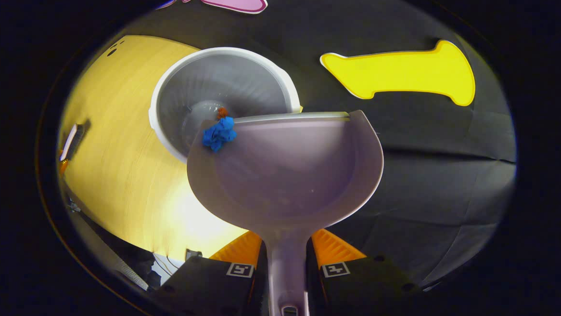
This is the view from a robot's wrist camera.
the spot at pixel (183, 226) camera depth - 34.2 cm
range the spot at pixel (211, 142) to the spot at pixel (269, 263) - 15.3 cm
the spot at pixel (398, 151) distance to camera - 34.9 cm
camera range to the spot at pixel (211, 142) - 16.9 cm
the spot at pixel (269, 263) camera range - 8.3 cm
